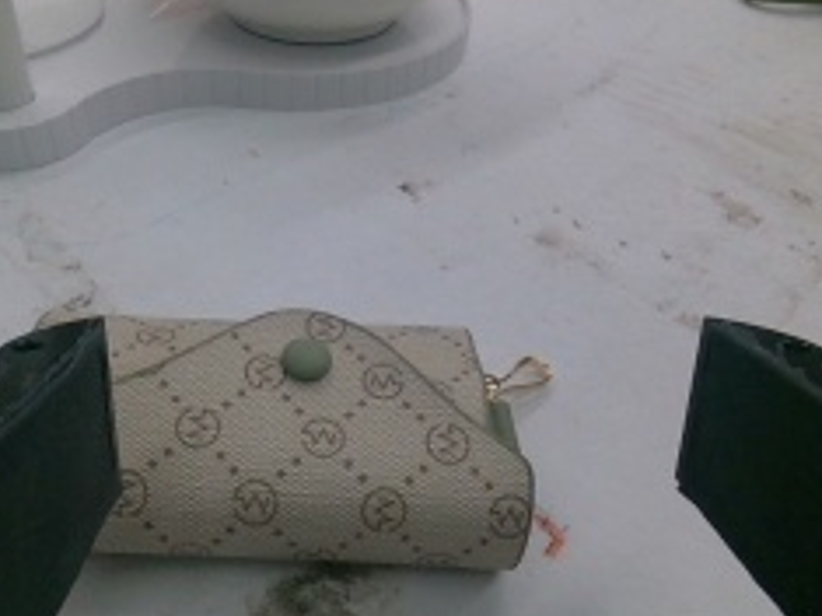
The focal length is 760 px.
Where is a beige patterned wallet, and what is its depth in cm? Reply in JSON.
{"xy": [320, 442], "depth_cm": 14.9}
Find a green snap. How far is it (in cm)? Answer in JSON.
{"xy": [302, 358], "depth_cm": 15.9}
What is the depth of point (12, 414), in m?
0.077
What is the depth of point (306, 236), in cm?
24.6
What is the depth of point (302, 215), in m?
0.253
